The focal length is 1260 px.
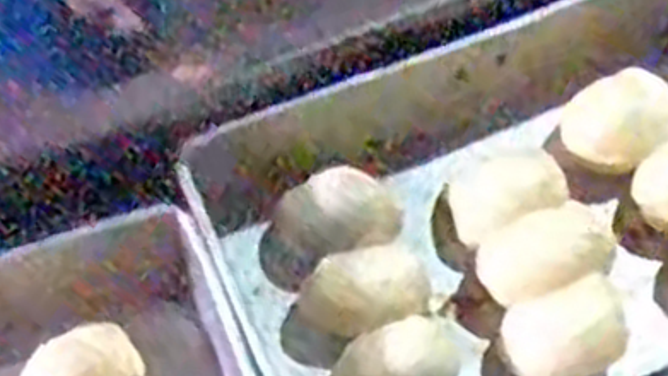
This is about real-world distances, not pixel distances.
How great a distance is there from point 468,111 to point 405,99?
33 mm

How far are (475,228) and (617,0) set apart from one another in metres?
0.105

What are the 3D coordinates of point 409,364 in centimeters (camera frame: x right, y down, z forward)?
(2.5, 5.9, 42.4)

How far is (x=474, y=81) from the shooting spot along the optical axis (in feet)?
1.571

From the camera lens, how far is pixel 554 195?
459 mm

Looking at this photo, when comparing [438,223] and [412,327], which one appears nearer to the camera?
[412,327]

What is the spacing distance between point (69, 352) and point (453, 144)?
0.558 ft

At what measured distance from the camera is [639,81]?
1.578 ft

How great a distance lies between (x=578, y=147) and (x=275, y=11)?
0.402 feet

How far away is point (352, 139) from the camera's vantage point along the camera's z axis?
0.463 m

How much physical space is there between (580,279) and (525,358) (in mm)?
33

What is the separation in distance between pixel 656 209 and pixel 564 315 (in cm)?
5.8

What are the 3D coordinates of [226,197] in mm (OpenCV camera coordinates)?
(-38, 3, 448)

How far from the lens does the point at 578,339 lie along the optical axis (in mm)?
441

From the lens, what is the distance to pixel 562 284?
1.466ft

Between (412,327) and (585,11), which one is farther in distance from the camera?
(585,11)

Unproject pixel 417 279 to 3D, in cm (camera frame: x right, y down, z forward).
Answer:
(2.9, 3.2, 45.3)

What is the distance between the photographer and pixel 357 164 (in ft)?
1.544

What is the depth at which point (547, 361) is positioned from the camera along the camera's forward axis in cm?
44.1

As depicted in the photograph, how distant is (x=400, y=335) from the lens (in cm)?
42.7
